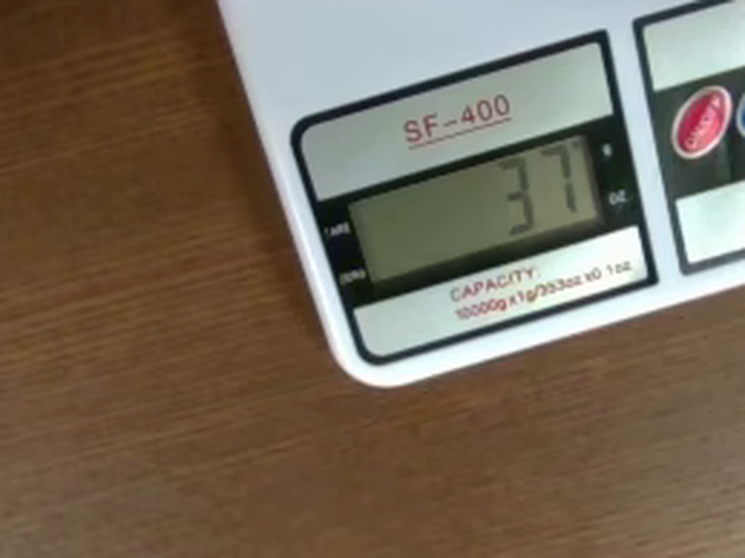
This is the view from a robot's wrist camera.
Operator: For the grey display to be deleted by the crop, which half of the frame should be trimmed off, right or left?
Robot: right
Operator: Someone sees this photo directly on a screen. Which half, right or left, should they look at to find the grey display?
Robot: right
